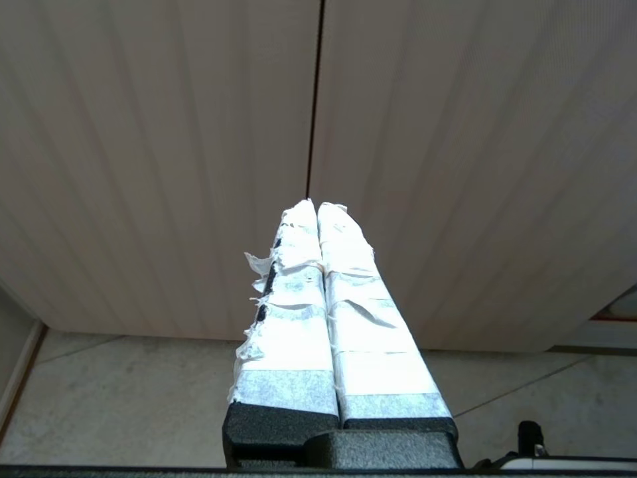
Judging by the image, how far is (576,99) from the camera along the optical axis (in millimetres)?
343

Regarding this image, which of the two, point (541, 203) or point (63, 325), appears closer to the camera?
point (541, 203)

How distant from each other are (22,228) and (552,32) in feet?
1.76

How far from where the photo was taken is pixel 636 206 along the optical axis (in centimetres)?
44.9

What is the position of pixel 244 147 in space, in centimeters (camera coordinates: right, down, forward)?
(-6.5, -8.0, 37.3)

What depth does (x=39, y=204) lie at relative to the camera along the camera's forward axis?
1.419 feet

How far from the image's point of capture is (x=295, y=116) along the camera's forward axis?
1.141 feet

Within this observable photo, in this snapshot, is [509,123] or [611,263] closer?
[509,123]

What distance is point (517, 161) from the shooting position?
39.5 cm

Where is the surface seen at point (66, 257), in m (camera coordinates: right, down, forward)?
(-0.318, 0.023, 0.516)

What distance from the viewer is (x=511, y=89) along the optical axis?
0.34 meters

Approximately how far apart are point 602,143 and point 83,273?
0.58m

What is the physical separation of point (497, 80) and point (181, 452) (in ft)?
2.16

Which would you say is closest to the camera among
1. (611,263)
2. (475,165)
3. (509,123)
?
(509,123)

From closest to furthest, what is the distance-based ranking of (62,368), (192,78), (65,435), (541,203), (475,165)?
(192,78)
(475,165)
(541,203)
(65,435)
(62,368)

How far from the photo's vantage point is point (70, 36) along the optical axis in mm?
288

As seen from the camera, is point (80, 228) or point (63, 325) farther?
point (63, 325)

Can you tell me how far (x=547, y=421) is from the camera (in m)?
0.74

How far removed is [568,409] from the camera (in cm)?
75.6

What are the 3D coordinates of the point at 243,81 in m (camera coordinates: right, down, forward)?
(-0.057, -0.118, 0.320)

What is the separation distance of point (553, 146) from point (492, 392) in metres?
0.52

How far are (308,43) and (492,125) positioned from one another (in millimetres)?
165

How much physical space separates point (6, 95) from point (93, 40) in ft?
0.33
